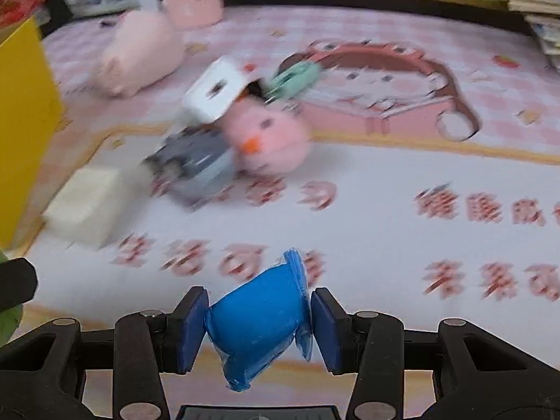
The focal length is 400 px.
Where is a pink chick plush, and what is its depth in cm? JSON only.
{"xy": [269, 137], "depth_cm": 25.7}
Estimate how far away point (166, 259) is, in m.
0.250
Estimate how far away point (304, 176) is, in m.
0.294
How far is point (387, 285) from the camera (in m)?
0.221
